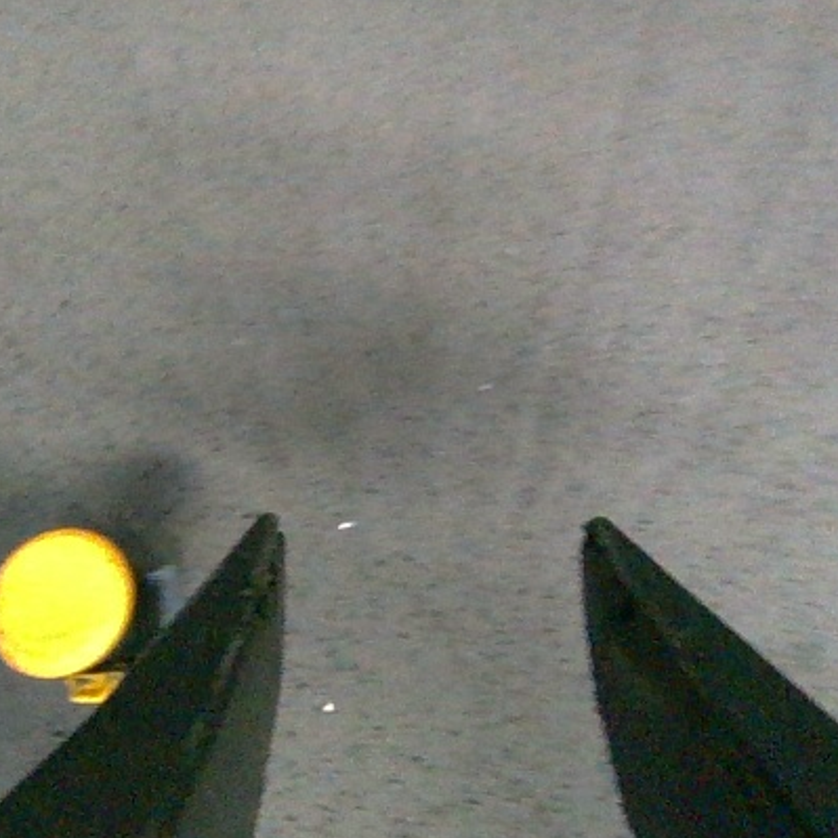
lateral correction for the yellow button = Left by 8.6cm.
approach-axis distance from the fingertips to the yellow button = 8.1cm.
